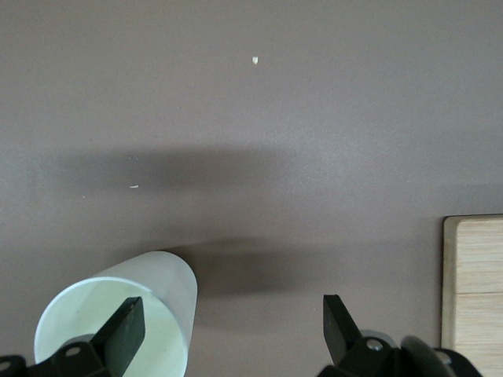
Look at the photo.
Question: Which vertical rule-of-thirds line is the cutting board at column 472, row 294 farther from: left or right?
Answer: left

Question: With respect to the white plastic cup at column 158, row 276, does a leftward slide of the gripper in the camera image move it toward it or away from it?
Answer: toward it

Question: A puck slides from the white plastic cup at column 158, row 276 horizontally toward the left border of the image. Will it go over the image's central vertical line?
Answer: no

